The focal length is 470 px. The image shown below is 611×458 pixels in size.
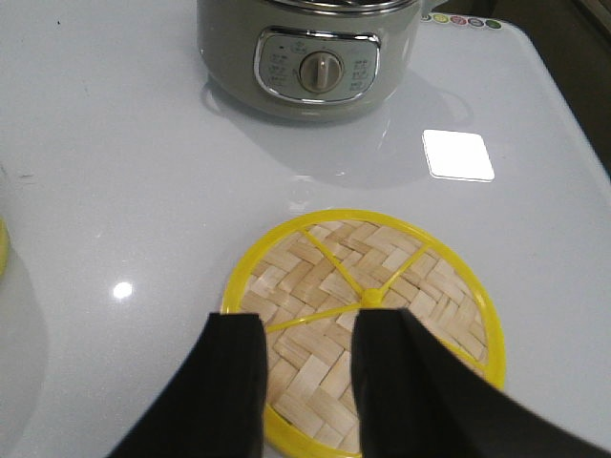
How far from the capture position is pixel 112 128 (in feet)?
1.588

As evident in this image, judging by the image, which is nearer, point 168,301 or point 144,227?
point 168,301

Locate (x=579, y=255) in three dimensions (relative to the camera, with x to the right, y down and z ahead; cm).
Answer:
(26.6, 3.6, 45.6)

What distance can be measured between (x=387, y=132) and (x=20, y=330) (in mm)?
400

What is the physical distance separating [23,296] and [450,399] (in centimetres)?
37.1

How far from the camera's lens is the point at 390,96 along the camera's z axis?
1.905 ft

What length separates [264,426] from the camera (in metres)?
0.288

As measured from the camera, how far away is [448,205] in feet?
1.564

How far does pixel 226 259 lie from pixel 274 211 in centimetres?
7.0

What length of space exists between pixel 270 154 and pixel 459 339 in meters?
0.257

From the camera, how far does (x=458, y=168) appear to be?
513 millimetres

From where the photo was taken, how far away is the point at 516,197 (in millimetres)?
495

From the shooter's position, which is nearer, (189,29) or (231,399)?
(231,399)

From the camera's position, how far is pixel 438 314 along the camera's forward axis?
362 mm

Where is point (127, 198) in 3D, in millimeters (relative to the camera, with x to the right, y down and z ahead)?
(-159, -17, 430)

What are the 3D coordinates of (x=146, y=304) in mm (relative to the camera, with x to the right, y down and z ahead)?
(-121, 67, 366)

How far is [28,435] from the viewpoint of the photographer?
11.82 inches

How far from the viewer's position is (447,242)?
0.446 metres

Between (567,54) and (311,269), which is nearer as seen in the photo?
(311,269)

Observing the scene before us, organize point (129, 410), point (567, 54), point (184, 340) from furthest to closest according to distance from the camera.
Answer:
point (567, 54), point (184, 340), point (129, 410)

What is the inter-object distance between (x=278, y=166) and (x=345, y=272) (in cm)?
15.8

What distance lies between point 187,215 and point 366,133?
0.226m

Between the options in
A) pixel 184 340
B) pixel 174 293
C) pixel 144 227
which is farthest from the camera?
pixel 144 227
